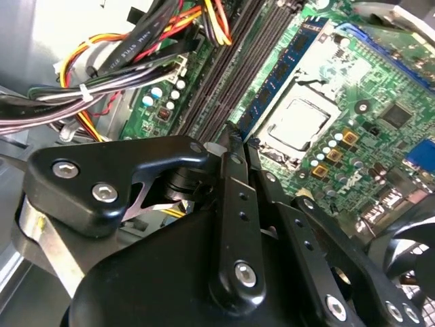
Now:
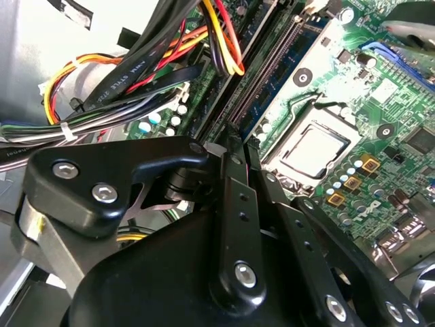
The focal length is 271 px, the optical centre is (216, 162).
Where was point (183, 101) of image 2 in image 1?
[182, 76]
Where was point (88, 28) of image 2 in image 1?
[103, 6]
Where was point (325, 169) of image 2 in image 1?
[309, 142]
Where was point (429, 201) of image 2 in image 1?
[406, 174]
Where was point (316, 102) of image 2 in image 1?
[299, 79]
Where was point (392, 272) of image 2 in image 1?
[371, 238]
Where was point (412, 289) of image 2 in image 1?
[387, 249]
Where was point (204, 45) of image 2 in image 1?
[199, 26]
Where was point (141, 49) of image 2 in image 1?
[147, 20]
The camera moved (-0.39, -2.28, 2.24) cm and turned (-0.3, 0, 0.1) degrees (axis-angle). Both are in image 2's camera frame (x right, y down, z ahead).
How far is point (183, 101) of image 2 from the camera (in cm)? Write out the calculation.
In image 1: (182, 76)
Lens distortion: small
With the camera's turn undone = (182, 76) rotated by (0.3, 0, -0.1) degrees = (182, 74)
Parallax in y = 74 − 101 = -27 px
Pixels from centre = 74 − 162 = -88 px
Depth = (focal length × move down − pixels from centre × move ahead) / parallax = (271 × (-2.28) − (-88) × 2.24) / (-27) = (-617.88 − (-197.12)) / (-27) = -420.76 / (-27) = 15.6 cm
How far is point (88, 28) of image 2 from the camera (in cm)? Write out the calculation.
In image 1: (103, 6)
Lens distortion: small
With the camera's turn undone = (103, 6) rotated by (0.3, 0, -0.1) degrees = (102, 4)
Parallax in y = 4 − 28 = -24 px
Pixels from centre = 4 − 162 = -158 px
Depth = (focal length × move down − pixels from centre × move ahead) / parallax = (271 × (-2.28) − (-158) × 2.24) / (-24) = (-617.88 − (-353.92)) / (-24) = -263.96 / (-24) = 11.0 cm
